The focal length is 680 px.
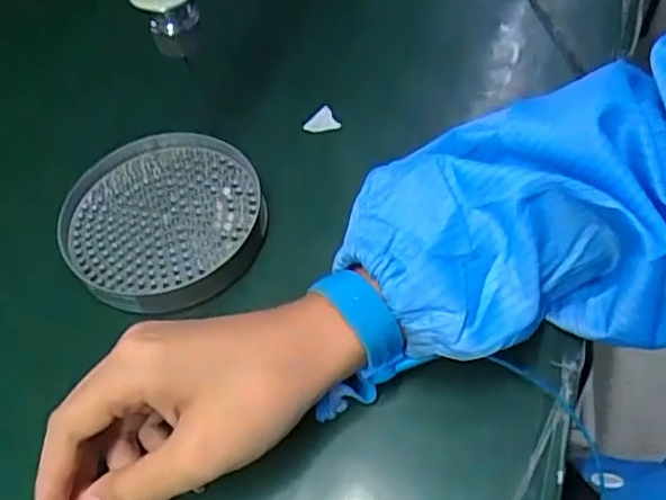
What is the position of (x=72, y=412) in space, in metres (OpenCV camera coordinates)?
(-0.105, 0.065, 0.273)

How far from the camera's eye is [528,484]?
0.305m

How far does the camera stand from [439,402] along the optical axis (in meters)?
0.330

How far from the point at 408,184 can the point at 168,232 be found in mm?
149

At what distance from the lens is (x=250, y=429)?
275mm

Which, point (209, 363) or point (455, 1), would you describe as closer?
point (209, 363)

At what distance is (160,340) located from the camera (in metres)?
0.277

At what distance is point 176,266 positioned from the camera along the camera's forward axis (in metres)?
0.376

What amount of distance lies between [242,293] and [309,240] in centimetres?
5.2

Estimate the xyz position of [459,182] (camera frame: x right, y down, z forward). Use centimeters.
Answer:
(5.9, -3.1, 31.6)

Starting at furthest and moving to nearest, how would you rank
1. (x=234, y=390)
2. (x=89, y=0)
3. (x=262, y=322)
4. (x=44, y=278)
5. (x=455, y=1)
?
1. (x=455, y=1)
2. (x=89, y=0)
3. (x=44, y=278)
4. (x=262, y=322)
5. (x=234, y=390)

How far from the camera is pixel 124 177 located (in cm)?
41.6

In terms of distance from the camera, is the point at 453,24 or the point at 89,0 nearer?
the point at 89,0

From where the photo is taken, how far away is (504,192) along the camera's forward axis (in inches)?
11.90

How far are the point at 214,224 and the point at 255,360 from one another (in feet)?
0.433

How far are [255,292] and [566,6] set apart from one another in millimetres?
327

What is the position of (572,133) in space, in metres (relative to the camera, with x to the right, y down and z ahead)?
(0.108, -0.053, 0.308)

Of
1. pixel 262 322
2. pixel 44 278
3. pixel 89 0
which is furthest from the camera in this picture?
pixel 89 0

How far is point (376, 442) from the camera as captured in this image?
32.3cm

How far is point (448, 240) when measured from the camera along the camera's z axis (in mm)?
301

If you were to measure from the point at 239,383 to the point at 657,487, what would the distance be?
12.28 inches

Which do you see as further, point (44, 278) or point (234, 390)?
point (44, 278)

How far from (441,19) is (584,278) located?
0.380 m
